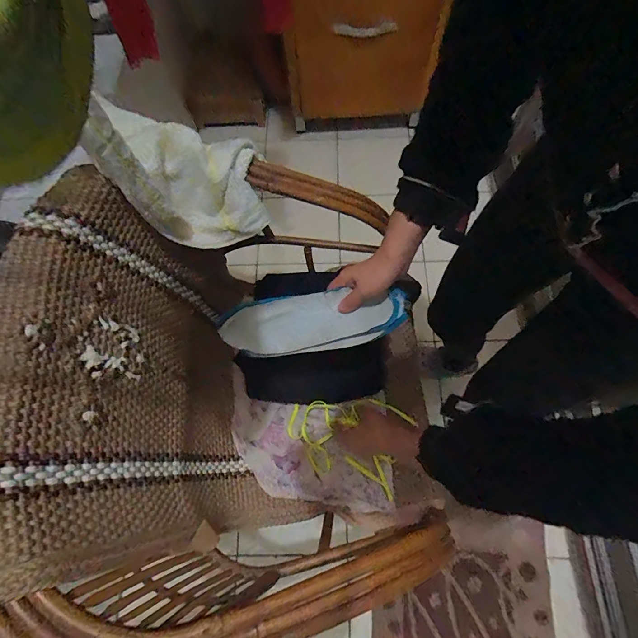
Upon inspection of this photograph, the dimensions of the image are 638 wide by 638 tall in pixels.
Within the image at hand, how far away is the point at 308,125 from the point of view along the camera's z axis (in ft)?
5.458

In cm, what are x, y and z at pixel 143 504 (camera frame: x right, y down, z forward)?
(-22.0, 23.3, 45.3)

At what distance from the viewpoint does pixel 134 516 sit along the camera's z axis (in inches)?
17.00

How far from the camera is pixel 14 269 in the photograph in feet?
1.305

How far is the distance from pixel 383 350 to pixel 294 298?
0.243 metres

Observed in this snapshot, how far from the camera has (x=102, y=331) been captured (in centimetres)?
45.3

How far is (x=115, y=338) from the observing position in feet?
1.532

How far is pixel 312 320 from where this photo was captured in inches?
20.81

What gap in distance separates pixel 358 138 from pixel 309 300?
4.515 ft

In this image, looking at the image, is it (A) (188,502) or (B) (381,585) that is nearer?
(B) (381,585)

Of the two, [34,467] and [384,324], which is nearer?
[34,467]

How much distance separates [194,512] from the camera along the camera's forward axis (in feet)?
1.768

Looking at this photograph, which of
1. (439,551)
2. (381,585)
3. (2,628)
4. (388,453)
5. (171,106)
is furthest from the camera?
(171,106)

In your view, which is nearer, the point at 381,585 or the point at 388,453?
the point at 381,585

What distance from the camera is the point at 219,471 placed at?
0.647m

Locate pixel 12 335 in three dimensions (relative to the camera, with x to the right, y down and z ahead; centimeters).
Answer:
(-31.5, 1.7, 37.1)

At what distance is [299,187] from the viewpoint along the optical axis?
0.559 metres

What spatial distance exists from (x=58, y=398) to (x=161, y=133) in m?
0.368

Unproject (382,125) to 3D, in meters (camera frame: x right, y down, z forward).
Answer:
(0.281, -0.848, 1.585)

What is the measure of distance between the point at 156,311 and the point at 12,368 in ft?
0.692

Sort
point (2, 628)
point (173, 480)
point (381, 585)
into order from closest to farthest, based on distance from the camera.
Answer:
point (2, 628)
point (381, 585)
point (173, 480)

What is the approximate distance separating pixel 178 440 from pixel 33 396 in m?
0.222

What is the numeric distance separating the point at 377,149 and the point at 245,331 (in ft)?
4.430
